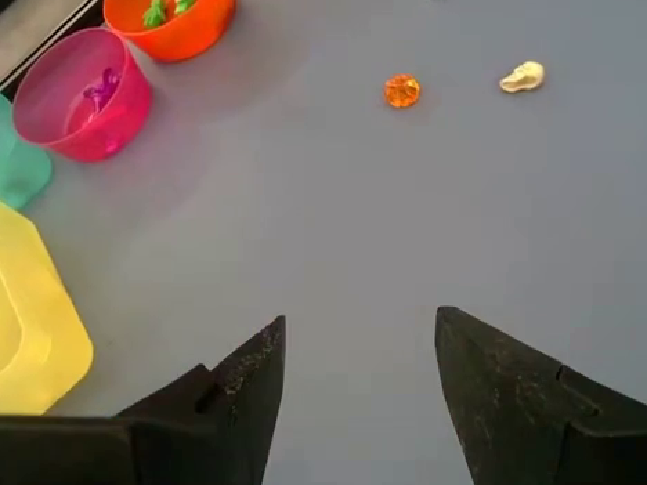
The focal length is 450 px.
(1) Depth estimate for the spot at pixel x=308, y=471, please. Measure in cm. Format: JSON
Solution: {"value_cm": 24.2}
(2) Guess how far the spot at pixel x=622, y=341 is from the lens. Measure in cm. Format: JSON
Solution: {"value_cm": 22.2}
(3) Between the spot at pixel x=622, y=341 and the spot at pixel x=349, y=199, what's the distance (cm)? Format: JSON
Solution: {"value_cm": 16.9}
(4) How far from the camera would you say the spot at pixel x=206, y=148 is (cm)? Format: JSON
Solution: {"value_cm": 35.2}
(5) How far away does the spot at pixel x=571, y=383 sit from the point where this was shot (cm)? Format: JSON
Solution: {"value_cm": 6.8}
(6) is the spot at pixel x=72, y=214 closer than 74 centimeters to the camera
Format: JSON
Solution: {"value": true}
